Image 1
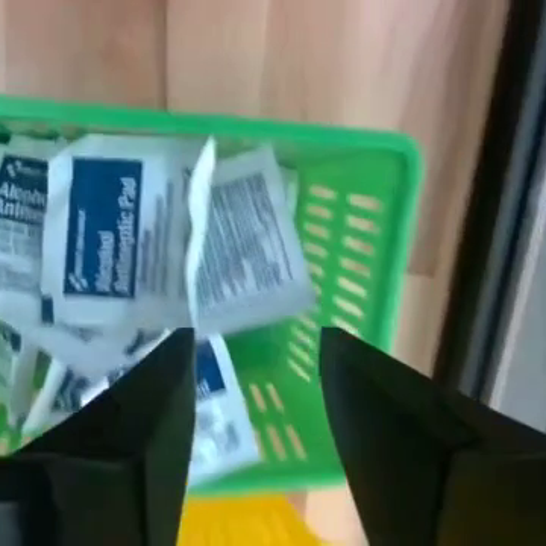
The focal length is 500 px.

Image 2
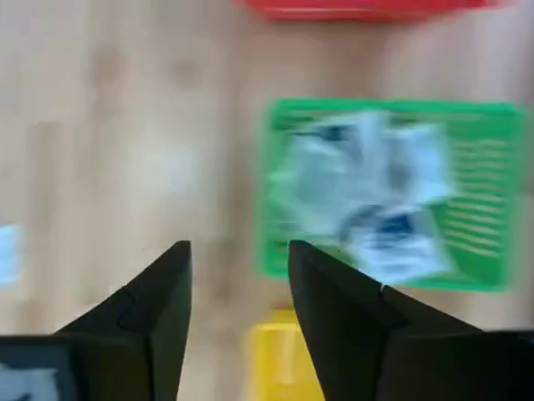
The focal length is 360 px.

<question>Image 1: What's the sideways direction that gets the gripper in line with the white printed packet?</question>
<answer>Left</answer>
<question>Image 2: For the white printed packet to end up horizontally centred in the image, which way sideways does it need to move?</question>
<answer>Left</answer>
